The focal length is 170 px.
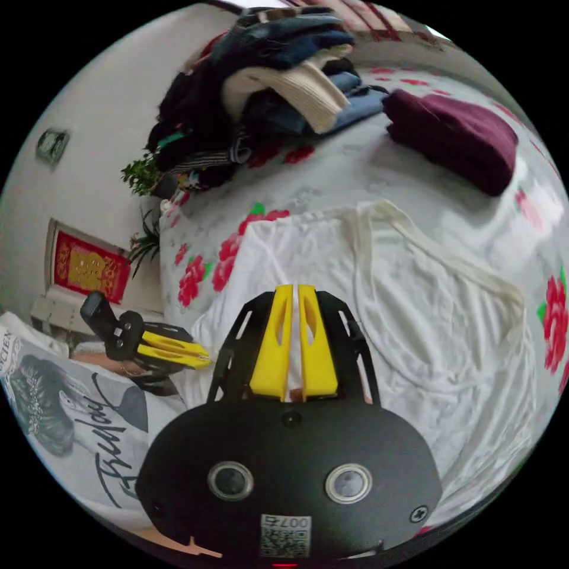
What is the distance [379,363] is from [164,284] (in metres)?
0.684

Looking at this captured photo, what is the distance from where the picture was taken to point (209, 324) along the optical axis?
0.304m

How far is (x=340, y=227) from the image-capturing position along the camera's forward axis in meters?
0.223

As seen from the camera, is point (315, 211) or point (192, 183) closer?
point (315, 211)

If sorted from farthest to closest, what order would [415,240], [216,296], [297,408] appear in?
[216,296] → [415,240] → [297,408]

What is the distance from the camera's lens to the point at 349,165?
0.816 feet

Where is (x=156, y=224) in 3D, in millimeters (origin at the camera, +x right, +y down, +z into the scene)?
(-1159, -589, 1164)

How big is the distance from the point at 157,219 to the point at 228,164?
1.112 m

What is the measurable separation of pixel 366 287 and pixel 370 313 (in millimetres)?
32

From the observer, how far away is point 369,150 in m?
0.234

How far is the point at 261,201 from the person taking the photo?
34.5 centimetres

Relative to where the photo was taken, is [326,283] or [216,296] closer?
[326,283]

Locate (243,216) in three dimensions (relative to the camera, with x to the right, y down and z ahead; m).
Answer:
(-0.098, -0.174, 0.363)

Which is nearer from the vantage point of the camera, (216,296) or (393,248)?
(393,248)

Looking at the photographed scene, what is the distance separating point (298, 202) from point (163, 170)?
2.412 feet

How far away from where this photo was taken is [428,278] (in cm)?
14.7

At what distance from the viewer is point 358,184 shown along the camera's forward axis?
0.227 metres

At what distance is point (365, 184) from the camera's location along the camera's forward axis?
22.0 centimetres

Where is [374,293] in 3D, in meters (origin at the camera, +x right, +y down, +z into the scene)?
(0.102, 0.002, 0.175)

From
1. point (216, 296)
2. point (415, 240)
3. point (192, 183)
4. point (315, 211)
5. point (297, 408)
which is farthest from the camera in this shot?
point (192, 183)

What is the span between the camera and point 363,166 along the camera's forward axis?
9.09 inches

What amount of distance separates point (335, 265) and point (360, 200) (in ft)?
0.380

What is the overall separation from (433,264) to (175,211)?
115.5 centimetres
